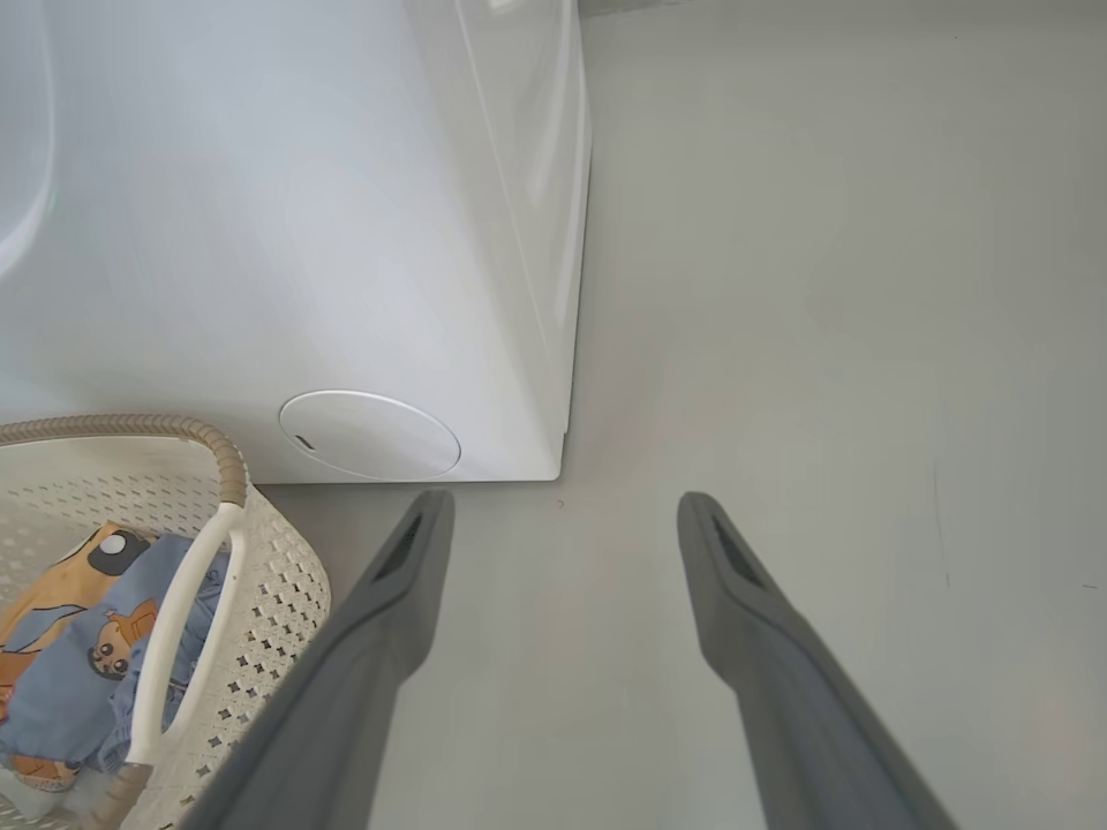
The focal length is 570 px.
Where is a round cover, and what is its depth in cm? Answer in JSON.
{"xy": [368, 434], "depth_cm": 33.0}
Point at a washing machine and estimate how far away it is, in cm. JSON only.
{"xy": [271, 229], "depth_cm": 22.0}
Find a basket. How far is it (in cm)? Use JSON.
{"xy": [271, 565], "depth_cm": 29.0}
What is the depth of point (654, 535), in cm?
39.0
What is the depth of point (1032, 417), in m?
0.374
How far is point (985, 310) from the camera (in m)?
0.434
